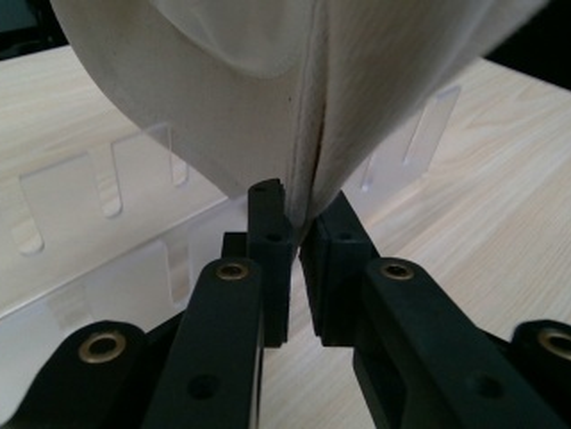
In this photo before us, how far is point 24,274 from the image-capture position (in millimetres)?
183

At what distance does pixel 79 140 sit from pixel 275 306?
0.247 metres

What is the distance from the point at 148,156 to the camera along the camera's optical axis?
0.193 m

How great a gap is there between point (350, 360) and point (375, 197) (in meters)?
0.104

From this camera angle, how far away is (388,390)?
7.4 cm

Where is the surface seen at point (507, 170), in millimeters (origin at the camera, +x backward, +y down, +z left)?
(-284, -31, -158)

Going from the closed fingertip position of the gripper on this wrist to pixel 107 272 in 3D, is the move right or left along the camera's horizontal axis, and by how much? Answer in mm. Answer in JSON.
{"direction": "left", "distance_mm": 48}

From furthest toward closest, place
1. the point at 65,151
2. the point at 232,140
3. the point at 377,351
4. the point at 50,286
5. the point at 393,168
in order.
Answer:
the point at 65,151 → the point at 393,168 → the point at 50,286 → the point at 232,140 → the point at 377,351

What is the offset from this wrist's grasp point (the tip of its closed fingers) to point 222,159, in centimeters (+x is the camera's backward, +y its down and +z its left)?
(-7.3, -2.1, 2.9)

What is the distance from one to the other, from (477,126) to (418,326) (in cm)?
30.8

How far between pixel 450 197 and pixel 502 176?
51mm

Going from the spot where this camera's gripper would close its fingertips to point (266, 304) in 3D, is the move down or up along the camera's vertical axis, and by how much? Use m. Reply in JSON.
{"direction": "down", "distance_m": 0.024}

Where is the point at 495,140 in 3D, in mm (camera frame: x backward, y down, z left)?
(-311, -58, -164)

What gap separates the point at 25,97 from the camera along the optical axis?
30.5 centimetres

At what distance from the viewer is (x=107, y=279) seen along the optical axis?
0.349 feet

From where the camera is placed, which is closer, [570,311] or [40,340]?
[40,340]

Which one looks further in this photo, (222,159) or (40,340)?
(222,159)

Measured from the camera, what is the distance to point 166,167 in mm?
204

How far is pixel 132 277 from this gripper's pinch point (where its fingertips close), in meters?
0.052

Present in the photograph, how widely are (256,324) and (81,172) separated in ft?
0.463

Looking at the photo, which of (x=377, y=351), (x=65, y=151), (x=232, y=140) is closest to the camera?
(x=377, y=351)

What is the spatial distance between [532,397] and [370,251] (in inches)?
1.54

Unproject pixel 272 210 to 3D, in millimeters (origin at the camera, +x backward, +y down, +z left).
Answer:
(-99, -1, 4)

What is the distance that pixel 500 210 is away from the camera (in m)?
0.254

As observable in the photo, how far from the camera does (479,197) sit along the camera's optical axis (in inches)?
10.25

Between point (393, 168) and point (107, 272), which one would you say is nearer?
point (107, 272)

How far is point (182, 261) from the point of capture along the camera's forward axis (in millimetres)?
136
